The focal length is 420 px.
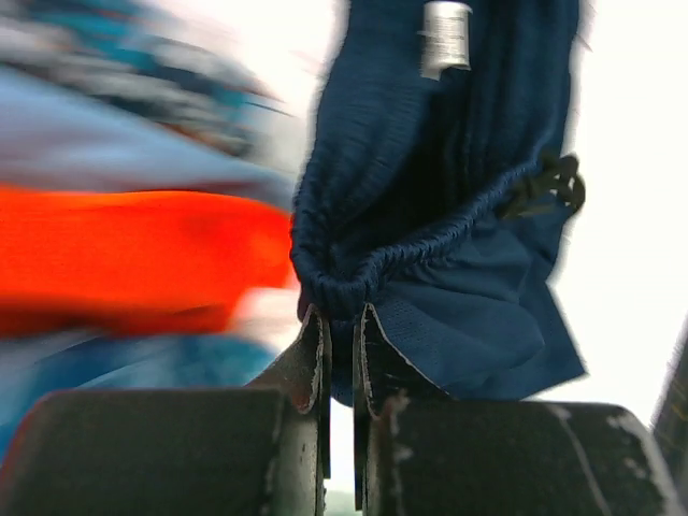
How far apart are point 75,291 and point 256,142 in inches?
9.46

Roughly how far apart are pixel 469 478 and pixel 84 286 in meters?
0.252

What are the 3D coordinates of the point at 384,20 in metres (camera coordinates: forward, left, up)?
(0.211, -0.017, 0.120)

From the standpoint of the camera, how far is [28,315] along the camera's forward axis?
0.715 ft

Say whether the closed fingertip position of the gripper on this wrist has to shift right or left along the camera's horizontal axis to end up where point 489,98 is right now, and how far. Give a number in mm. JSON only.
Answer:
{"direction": "right", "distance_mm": 74}

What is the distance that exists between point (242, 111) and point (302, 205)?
28.5cm

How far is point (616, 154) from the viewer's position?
0.345 metres

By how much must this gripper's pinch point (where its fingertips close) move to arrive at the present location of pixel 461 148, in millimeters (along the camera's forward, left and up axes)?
(64, -58, 75)

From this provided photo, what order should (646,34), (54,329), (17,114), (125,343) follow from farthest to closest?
(646,34)
(125,343)
(54,329)
(17,114)

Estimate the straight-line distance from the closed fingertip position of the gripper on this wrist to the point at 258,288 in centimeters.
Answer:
28.6

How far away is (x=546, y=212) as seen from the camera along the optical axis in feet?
0.863

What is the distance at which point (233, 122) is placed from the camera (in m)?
0.397

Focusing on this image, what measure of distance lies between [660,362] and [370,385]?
367 millimetres

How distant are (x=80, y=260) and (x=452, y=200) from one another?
0.196 meters

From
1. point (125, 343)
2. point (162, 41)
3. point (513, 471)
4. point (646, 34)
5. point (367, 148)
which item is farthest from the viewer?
point (646, 34)

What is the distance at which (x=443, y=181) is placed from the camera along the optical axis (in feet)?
0.706

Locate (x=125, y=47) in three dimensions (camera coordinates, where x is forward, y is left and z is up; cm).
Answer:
(28.9, 15.6, 14.7)

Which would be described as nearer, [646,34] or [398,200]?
[398,200]

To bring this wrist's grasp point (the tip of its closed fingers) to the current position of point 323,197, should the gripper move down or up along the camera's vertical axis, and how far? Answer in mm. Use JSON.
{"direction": "up", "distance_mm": 42}

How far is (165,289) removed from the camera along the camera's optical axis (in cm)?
29.3

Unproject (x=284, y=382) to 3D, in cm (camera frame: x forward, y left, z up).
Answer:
(8.2, 1.3, -2.4)

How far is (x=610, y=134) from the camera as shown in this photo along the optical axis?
13.59 inches

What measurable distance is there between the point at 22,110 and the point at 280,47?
27.0 cm

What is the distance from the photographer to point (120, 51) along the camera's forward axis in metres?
0.288

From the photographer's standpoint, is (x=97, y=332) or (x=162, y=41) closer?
(x=97, y=332)

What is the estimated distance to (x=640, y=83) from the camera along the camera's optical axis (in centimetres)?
33.9
